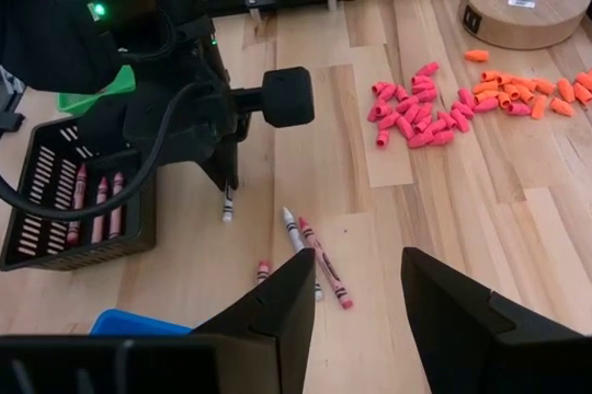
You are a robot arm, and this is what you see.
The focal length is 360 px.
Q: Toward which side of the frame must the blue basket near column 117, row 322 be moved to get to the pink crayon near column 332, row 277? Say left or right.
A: right
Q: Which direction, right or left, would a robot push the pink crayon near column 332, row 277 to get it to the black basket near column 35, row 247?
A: left
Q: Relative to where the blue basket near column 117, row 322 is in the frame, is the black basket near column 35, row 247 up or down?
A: up
